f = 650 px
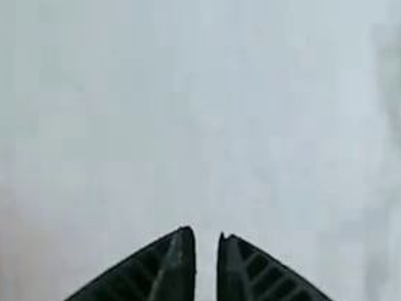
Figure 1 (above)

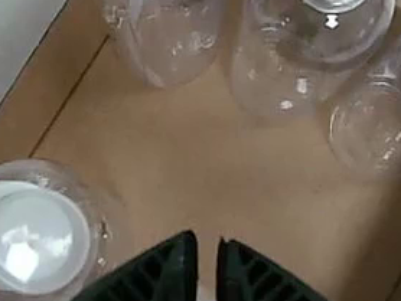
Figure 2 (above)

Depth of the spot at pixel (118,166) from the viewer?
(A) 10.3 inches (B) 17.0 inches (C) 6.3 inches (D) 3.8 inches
A
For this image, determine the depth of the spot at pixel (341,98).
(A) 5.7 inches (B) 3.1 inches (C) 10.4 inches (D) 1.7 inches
C
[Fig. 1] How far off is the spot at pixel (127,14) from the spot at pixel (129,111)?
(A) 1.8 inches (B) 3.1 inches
A
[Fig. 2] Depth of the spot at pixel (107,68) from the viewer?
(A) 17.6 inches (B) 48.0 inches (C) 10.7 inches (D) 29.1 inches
C
